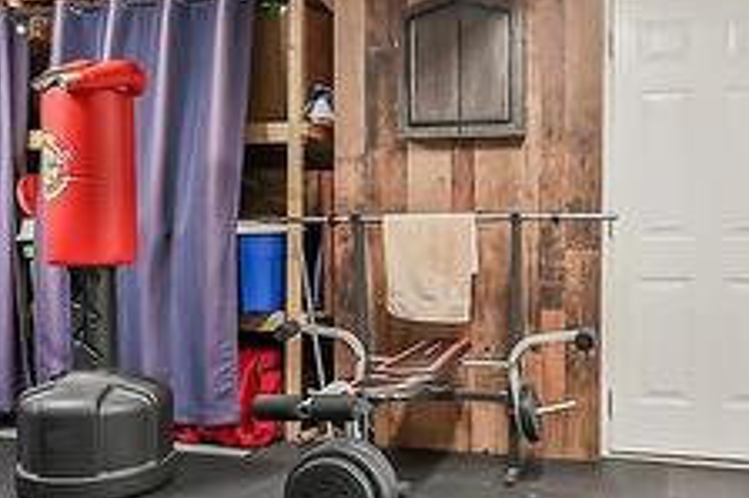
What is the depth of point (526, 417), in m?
3.621
